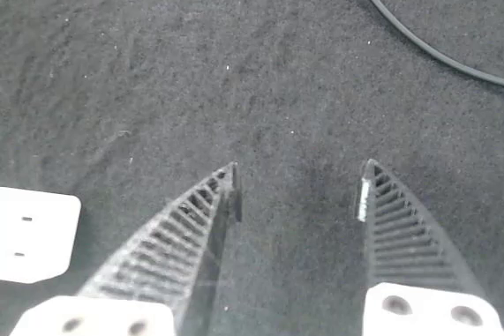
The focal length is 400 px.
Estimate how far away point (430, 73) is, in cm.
15.8
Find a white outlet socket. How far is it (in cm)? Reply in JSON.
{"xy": [38, 220], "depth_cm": 15.0}
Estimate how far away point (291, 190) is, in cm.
15.1
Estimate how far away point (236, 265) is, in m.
0.147
